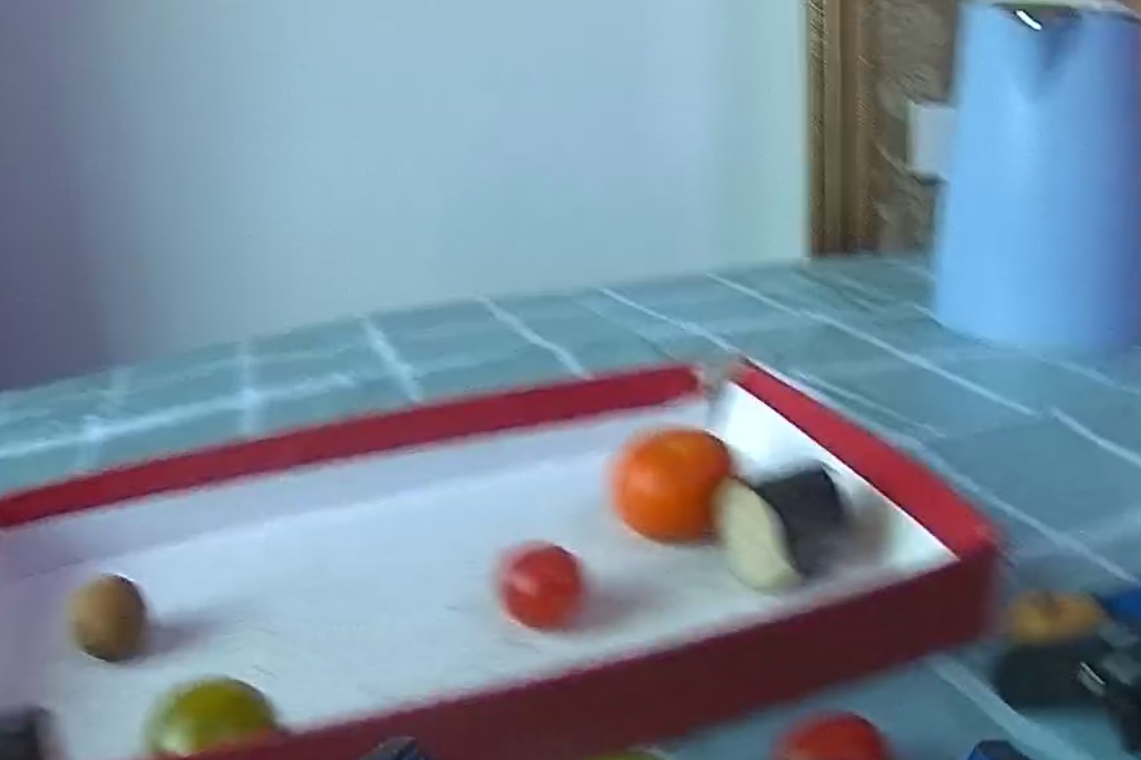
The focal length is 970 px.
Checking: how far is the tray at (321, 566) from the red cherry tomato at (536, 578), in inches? 3.6
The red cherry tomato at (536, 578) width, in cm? 2.5
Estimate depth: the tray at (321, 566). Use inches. 12.4
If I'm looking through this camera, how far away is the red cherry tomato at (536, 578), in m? 0.276
